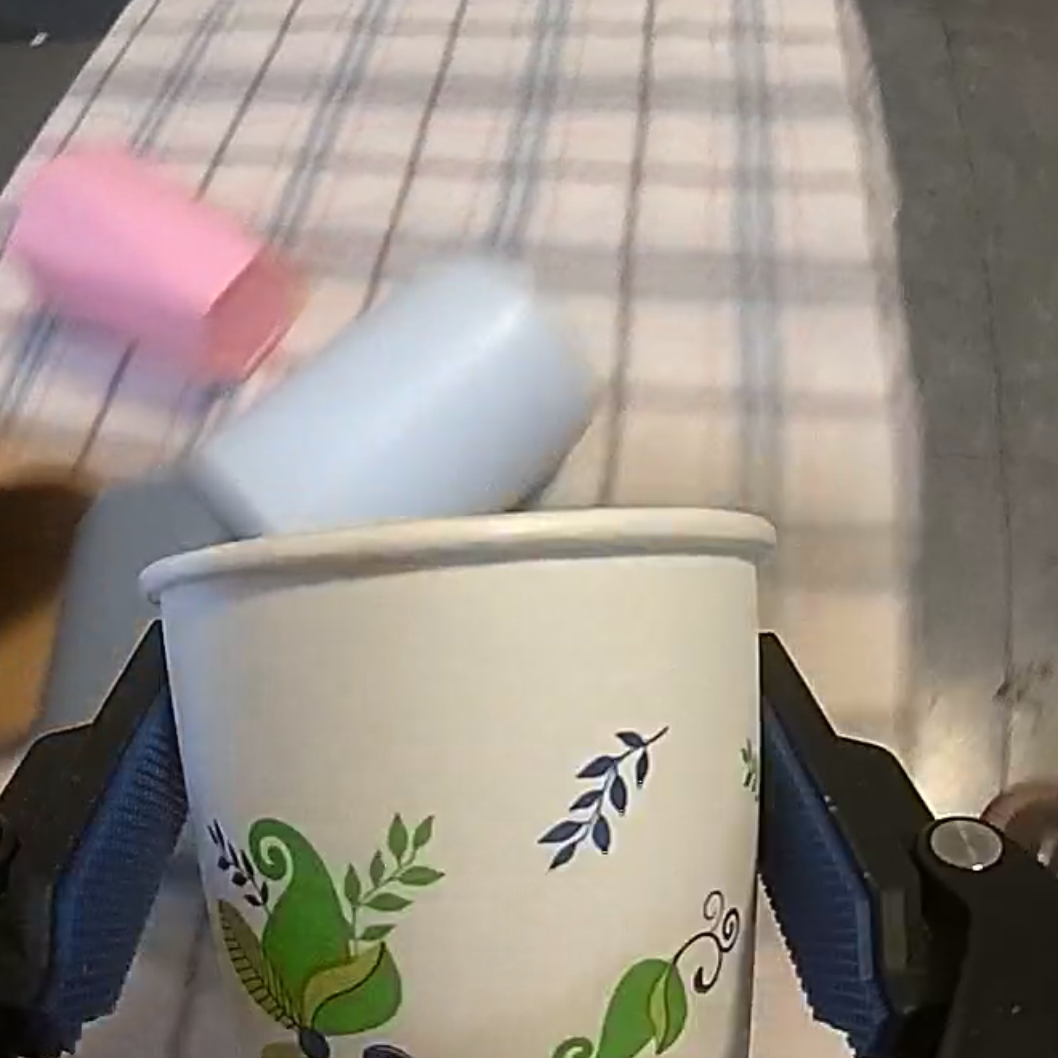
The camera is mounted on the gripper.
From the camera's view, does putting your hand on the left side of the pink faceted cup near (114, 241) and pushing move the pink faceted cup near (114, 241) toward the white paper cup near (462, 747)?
yes
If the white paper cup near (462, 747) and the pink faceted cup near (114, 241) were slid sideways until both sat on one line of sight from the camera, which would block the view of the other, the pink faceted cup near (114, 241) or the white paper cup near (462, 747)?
the white paper cup
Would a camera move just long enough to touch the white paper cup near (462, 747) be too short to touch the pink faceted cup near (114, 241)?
yes
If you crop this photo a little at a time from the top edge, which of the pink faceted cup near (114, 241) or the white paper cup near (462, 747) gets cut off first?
the pink faceted cup
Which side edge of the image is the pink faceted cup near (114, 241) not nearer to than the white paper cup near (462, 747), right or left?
right
